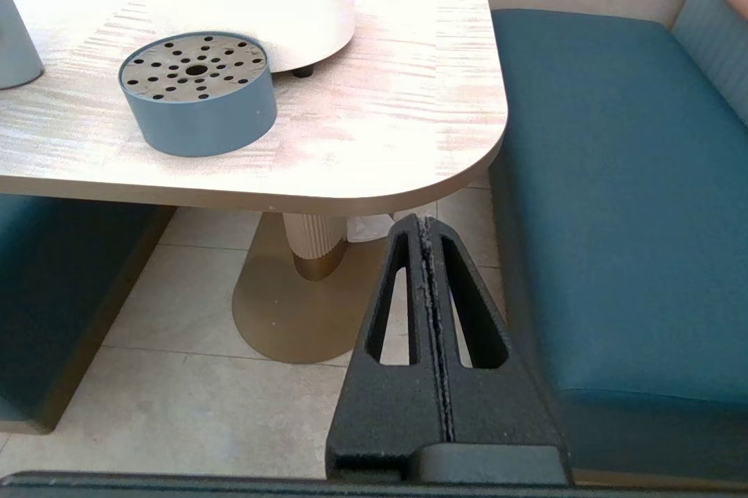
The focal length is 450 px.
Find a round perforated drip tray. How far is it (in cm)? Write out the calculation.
Pixel: (194, 68)
Opposite edges: (120, 79), (265, 56)
Apparent size = √((265 − 120)² + (79 − 56)²) = 147 px
Real size ≈ 11.8 cm
Distance = focal length × real size / apparent size = 450 × 11.8 / 147 = 36.1 cm
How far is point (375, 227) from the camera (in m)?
1.299
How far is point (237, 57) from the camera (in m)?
0.382
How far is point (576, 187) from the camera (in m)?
0.786
